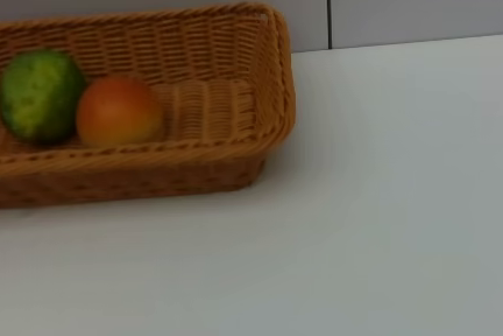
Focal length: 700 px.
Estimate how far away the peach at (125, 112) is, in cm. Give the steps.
Physical span ≈ 6.2 cm
Edges: (77, 112), (163, 112)
Apparent span = 163 - 77 = 86 px
Depth = focal length · physical span / apparent span = 700 · 6.2 / 86 = 50.5 cm
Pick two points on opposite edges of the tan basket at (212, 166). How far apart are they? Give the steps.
Physical span ≈ 15.0 cm
Edges: (98, 15), (113, 200)
Apparent span = √((113 - 98)² + (200 - 15)²) = 186 px
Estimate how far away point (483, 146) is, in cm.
53.0
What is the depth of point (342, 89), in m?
0.59
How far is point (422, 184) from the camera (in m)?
0.51
